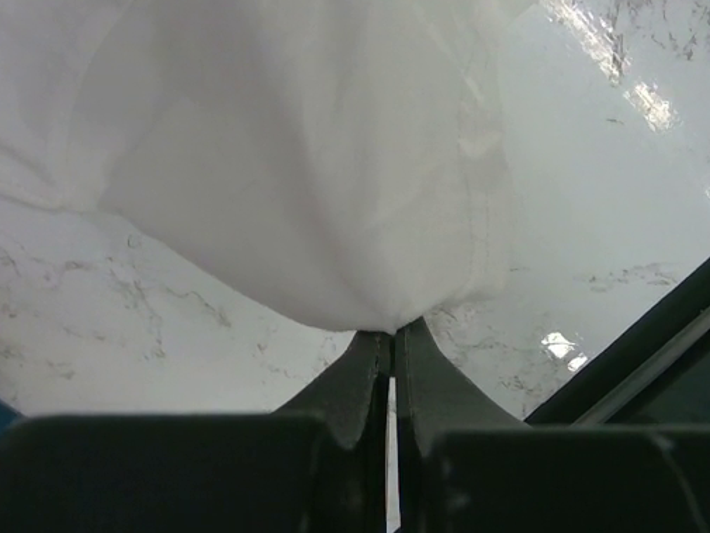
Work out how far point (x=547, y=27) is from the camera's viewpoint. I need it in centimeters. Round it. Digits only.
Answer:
19
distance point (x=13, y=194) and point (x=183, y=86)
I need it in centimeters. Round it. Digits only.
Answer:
7
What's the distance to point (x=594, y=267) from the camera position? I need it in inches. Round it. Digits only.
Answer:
9
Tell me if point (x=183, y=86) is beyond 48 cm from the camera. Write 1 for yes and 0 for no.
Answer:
0
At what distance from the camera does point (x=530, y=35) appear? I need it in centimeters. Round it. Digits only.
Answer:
19
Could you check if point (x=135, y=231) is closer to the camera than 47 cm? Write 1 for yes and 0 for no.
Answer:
1
